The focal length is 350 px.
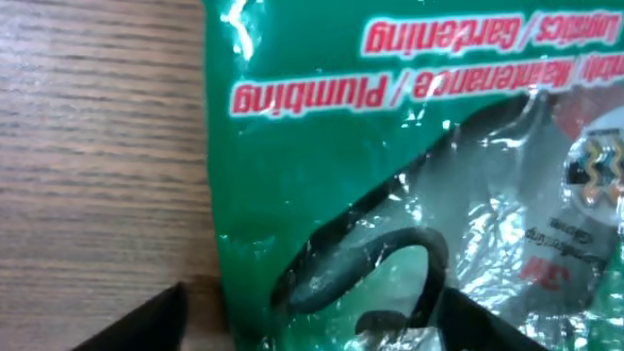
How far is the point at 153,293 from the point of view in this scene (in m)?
0.096

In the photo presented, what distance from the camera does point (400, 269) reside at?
88 mm

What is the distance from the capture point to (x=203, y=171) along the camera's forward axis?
0.092m

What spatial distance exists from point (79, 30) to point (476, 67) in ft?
0.331

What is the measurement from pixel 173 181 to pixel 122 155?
0.014 metres

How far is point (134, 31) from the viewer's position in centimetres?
8.5

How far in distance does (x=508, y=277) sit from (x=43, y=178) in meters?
0.131

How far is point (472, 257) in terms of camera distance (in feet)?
0.323

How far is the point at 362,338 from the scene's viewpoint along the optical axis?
9.0 centimetres

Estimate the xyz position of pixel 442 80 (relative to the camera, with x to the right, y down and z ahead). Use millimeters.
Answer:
(34, -25, 91)

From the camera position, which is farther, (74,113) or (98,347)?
(74,113)

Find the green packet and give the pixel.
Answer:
(421,168)

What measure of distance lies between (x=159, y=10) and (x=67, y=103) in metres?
0.033

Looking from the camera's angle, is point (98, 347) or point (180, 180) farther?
point (180, 180)

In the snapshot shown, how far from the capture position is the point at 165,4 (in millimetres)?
85

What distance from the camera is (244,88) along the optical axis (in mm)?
85

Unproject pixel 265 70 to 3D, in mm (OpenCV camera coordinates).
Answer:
(-11, -26, 85)
